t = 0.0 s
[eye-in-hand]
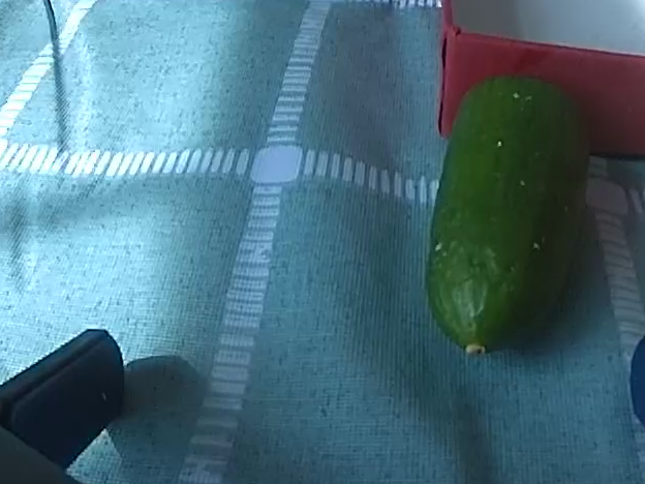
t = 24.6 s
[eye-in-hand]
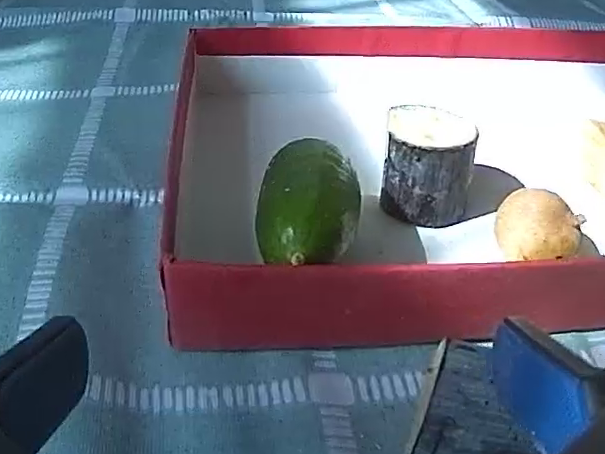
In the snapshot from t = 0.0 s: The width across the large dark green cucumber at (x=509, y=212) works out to three centimetres.
